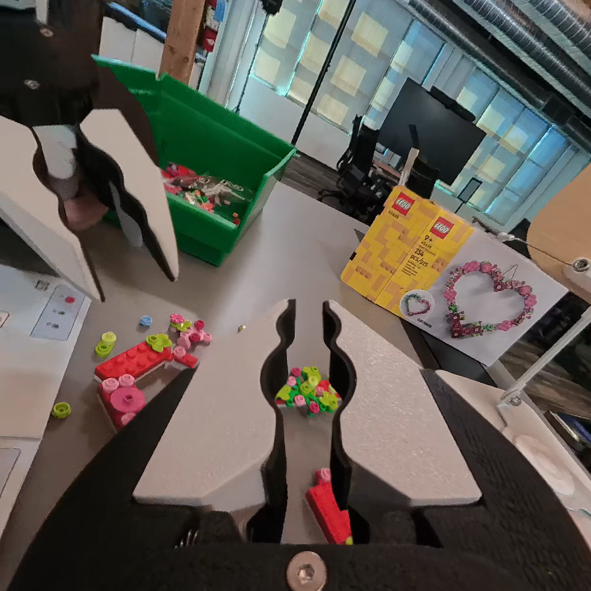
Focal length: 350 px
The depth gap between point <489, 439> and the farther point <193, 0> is 237 cm.
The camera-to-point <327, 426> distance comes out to 24 cm.
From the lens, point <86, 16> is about 384 cm away.
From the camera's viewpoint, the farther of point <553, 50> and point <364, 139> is point <553, 50>.
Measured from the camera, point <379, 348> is 10 cm away.
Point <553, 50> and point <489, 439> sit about 647 cm from each other.
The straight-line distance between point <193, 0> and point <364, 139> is 171 cm.
